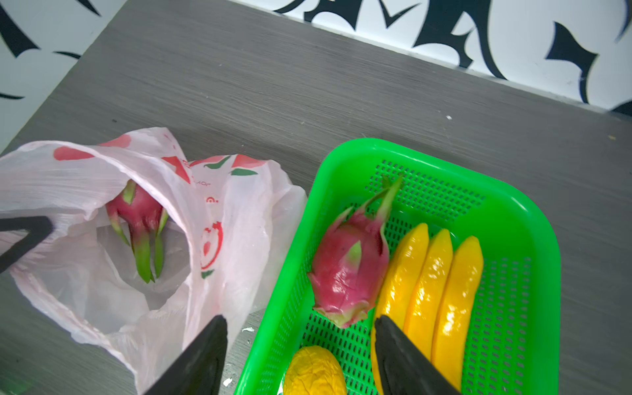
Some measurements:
- measured distance the spot at (111, 28) to the spot at (99, 355) (millimeters): 578
- the spot at (87, 15) distance from lens (millimeters): 487
- distance camera to the spot at (111, 28) (millimeters): 468
- the spot at (437, 169) depth estimate (millimeters): 263
- the spot at (517, 221) depth (millimeters): 254
